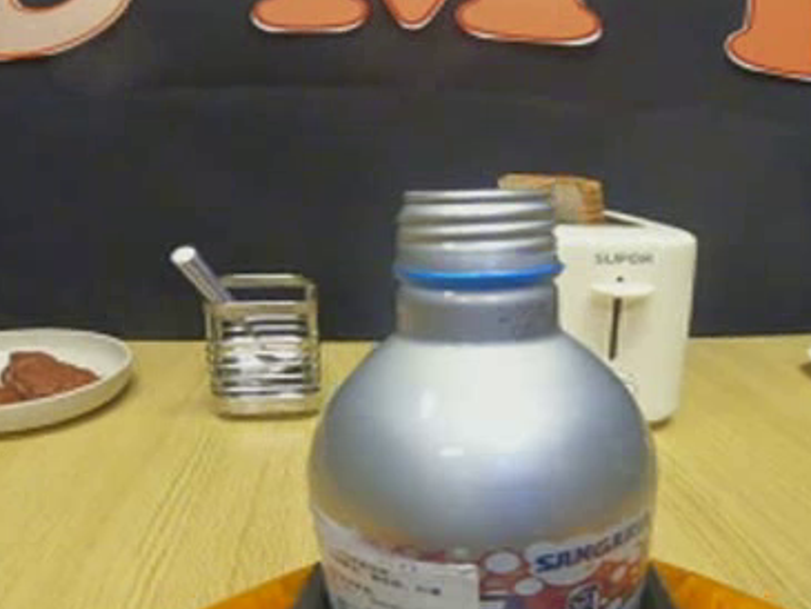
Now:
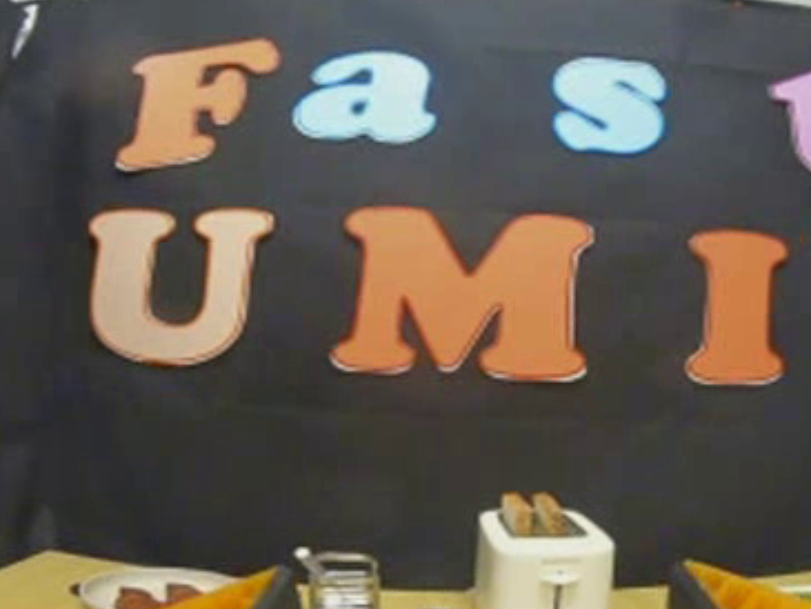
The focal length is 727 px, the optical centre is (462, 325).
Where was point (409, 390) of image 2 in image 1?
[359, 56]
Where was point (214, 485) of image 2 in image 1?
[99, 203]
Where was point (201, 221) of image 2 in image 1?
out of view
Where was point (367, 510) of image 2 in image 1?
[300, 218]
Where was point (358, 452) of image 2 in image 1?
[288, 139]
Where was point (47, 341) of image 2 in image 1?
out of view
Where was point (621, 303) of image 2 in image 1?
out of view
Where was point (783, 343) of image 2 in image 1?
out of view
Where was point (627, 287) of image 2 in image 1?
out of view
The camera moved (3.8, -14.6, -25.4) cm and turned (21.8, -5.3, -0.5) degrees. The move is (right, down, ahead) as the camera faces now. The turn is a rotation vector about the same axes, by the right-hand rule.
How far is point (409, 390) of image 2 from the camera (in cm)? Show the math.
Match in image 1: (359, 56)
Lens distortion: too large to triangulate
Depth ≈ 103.3 cm
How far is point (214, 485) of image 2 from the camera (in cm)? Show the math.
Match in image 1: (99, 203)
Lens distortion: too large to triangulate
Depth ≈ 102.7 cm
